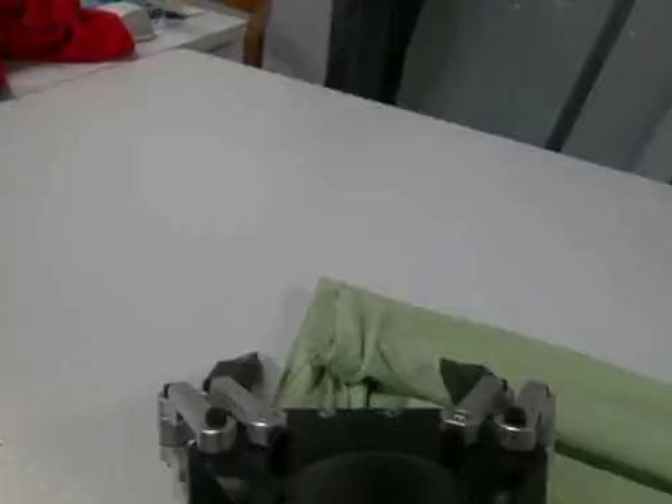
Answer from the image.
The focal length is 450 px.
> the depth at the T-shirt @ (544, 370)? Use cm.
Estimated at 24.6cm.
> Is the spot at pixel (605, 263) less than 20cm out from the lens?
no
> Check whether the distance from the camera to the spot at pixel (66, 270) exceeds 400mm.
no
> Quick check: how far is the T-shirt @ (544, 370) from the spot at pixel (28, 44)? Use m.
My estimate is 0.580m.
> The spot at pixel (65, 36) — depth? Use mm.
I'd estimate 508mm.
